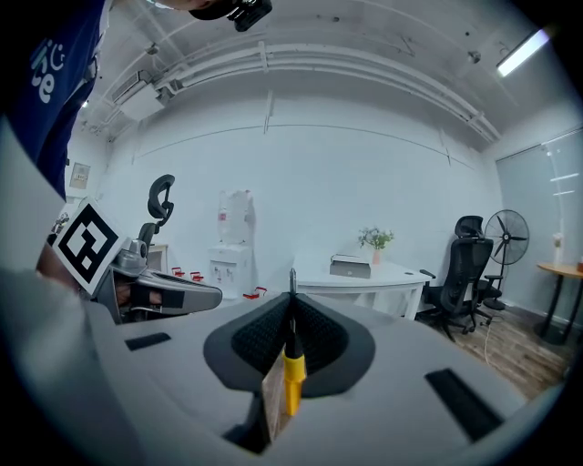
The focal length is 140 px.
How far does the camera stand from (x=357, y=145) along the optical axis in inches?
50.44

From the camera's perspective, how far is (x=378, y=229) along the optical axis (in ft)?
3.432

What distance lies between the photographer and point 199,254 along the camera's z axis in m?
1.381

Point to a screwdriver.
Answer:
(292,375)

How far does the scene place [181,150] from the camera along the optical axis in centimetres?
143.3

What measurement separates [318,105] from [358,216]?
4.654ft

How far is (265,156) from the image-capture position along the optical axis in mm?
1346

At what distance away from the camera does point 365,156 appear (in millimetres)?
1273

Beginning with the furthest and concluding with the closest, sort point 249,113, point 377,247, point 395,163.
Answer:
point 249,113, point 395,163, point 377,247

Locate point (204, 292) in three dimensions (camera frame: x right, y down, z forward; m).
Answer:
(-0.105, 0.076, 0.140)

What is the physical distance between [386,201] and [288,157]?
111.8 centimetres

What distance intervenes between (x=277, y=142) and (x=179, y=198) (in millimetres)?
1361

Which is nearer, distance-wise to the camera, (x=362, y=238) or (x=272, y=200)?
(x=362, y=238)

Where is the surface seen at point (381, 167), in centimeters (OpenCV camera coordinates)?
(94.7, -65.8, 125.8)

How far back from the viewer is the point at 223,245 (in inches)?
43.17

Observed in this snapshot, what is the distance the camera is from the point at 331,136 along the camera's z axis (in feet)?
4.275

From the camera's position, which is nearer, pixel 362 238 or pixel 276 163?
pixel 362 238

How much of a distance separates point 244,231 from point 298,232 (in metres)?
0.503
